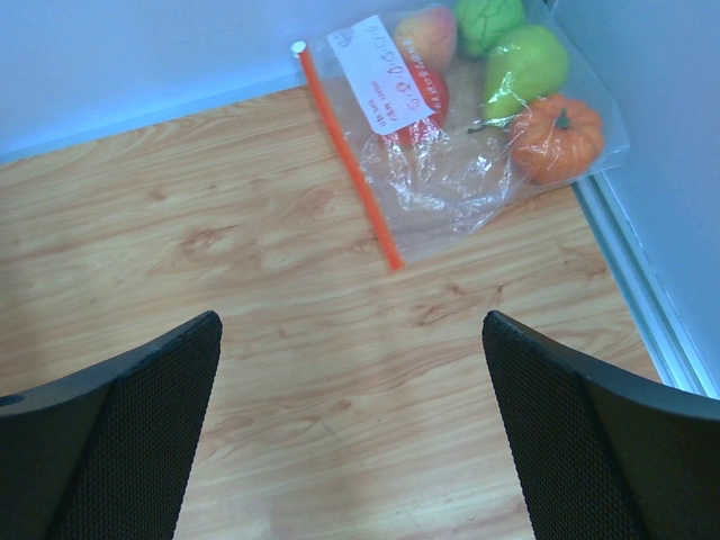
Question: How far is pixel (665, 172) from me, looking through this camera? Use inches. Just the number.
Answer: 14.6

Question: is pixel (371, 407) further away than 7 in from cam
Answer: Yes

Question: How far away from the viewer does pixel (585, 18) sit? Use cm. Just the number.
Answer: 41.3

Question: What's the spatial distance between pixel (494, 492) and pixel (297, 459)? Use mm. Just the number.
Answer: 160

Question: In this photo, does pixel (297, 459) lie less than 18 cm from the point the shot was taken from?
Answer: No

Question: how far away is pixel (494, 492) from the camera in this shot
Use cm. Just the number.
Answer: 34.2

